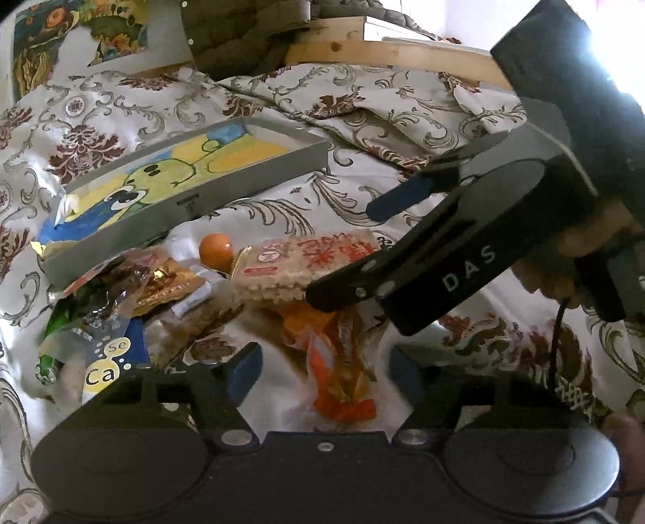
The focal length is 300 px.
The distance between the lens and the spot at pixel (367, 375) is 15.5 centimeters.
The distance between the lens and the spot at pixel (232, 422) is 6.4 centimeters.
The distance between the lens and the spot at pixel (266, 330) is 18.3 centimeters.
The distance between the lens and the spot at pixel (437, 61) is 42.1 centimeters.
